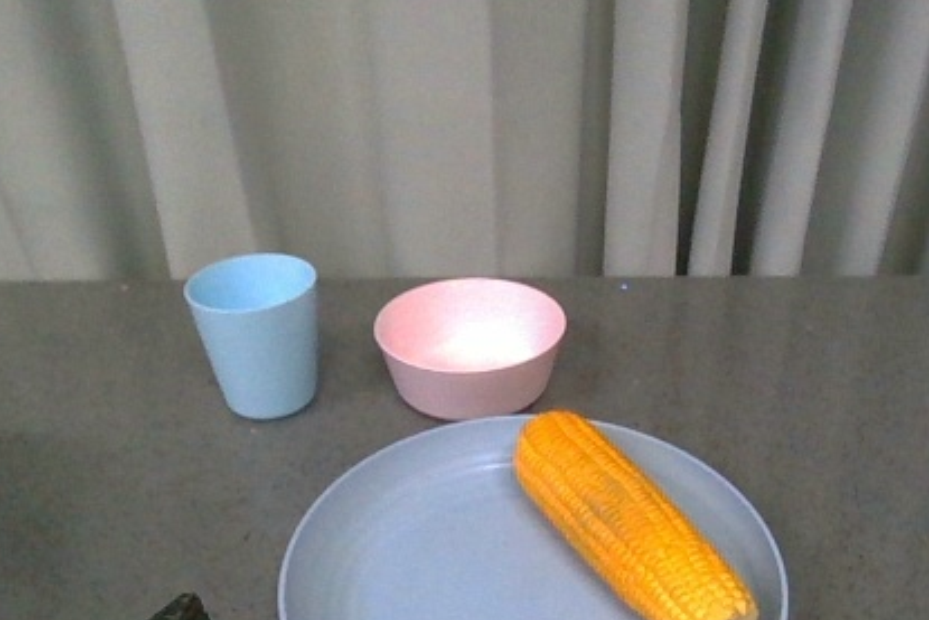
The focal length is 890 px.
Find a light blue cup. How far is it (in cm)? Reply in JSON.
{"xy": [256, 316], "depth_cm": 50.7}
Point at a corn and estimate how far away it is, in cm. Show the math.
Position in the image: (603, 504)
Opposite edges: (596, 572), (671, 501)
Span in the image = √((671 − 596)² + (572 − 501)²) = 103 px
Actual span ≈ 4.7 cm
Distance = focal length × actual span ÷ span in the image = 890 × 4.7 ÷ 103 = 40.6 cm
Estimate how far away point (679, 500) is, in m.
0.452
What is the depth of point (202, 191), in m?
0.686
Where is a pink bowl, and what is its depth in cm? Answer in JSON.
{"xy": [468, 343], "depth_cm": 61.8}
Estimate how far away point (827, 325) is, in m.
0.660
